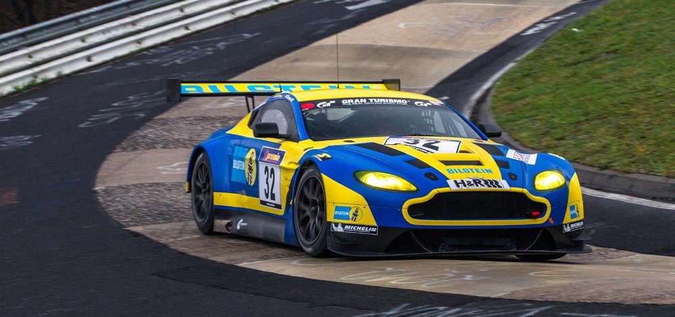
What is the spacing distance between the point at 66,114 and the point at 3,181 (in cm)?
969

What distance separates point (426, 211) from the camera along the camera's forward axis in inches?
555

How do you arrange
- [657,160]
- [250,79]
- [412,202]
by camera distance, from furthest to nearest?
[250,79] → [657,160] → [412,202]

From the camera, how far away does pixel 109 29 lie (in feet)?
150

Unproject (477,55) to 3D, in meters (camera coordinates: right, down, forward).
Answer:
(2.67, -1.97, 40.72)

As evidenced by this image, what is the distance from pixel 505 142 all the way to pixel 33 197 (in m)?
6.93

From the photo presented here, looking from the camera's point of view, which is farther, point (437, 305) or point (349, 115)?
point (349, 115)

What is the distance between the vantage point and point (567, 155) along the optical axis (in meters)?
24.8

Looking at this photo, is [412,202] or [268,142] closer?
[412,202]

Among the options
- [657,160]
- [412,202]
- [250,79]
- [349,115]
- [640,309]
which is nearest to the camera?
[640,309]

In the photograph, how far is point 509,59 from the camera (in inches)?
1549

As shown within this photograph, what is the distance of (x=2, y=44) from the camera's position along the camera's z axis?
41625 millimetres

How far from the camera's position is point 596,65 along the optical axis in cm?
3384

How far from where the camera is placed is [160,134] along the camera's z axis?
104ft

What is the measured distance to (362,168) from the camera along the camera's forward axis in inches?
568

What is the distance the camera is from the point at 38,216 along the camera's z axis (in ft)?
67.2

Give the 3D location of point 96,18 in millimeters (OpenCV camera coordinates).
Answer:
(-5199, -3018, 45937)

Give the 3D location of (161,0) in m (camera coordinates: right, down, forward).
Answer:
(-4.10, -3.69, 49.72)

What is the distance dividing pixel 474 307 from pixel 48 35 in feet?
111

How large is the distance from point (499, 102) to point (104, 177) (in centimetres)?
866

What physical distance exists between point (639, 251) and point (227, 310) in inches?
229

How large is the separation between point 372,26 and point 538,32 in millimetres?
4270

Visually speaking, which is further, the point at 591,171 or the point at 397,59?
the point at 397,59
